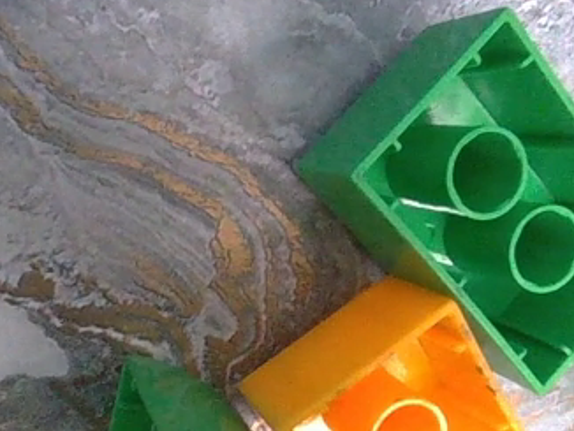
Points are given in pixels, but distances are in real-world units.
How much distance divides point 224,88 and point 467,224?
0.043 meters

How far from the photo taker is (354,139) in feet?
0.327

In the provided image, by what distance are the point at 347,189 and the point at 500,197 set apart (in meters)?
0.023

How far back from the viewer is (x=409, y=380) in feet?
0.359

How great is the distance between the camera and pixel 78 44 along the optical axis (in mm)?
99

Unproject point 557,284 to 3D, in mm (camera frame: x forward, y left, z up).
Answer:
(108, -40, -10)

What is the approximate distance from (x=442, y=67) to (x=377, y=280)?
0.132 ft

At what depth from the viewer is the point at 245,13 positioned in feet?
0.355

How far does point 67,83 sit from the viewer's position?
3.91 inches

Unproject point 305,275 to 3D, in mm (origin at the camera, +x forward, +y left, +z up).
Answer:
(117, -3, -10)

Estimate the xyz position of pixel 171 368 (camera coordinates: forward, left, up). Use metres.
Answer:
(0.108, 0.018, -0.024)

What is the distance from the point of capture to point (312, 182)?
110 mm

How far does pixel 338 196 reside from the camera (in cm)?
10.3

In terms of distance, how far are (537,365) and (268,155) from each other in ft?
0.174

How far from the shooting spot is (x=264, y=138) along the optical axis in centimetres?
11.2

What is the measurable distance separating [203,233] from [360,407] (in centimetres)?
3.6

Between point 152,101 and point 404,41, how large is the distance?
43 millimetres

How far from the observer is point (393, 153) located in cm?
10.7
